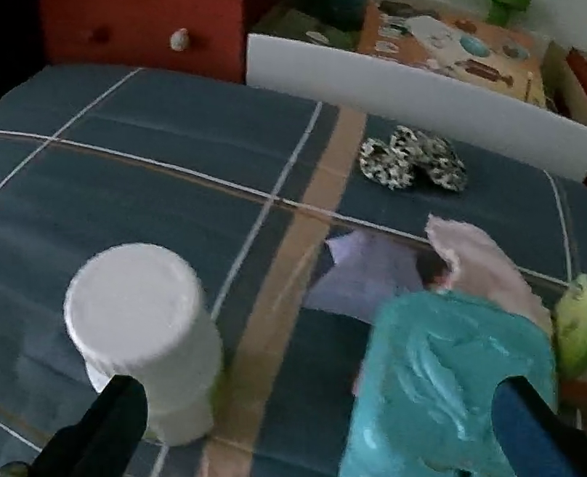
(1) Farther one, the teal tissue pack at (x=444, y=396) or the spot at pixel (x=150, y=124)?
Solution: spot at pixel (x=150, y=124)
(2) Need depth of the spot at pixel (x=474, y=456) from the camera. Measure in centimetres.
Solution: 13.2
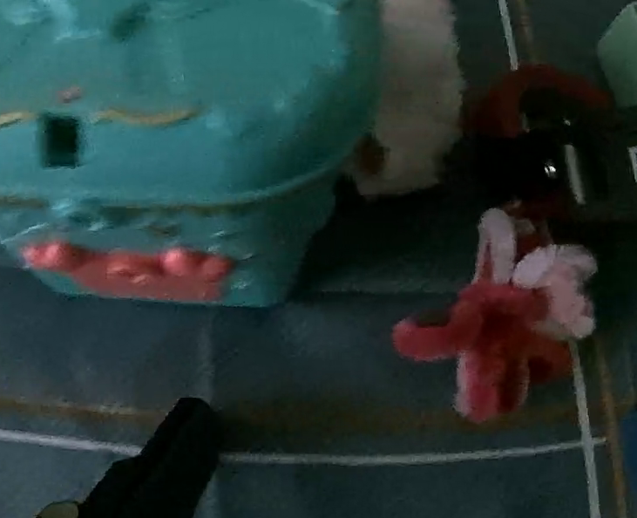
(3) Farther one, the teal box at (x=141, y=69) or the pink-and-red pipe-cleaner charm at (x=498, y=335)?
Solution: pink-and-red pipe-cleaner charm
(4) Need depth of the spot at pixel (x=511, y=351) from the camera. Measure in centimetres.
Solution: 11.9
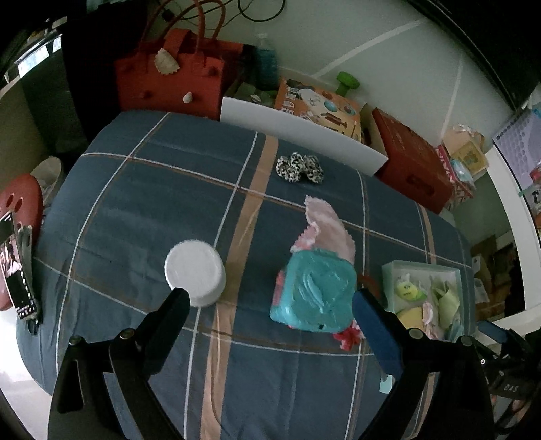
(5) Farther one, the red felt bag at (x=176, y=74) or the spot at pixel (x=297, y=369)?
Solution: red felt bag at (x=176, y=74)
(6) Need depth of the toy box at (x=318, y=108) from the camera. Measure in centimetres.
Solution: 44.8
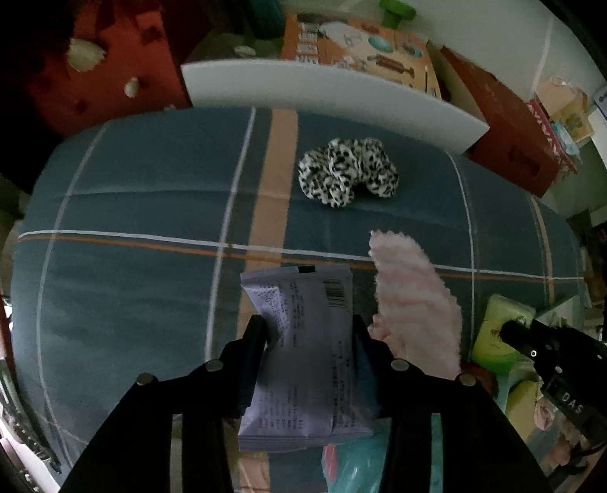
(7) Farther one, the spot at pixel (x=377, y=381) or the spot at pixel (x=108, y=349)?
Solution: spot at pixel (x=108, y=349)
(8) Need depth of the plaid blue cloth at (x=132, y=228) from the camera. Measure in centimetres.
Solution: 16.1
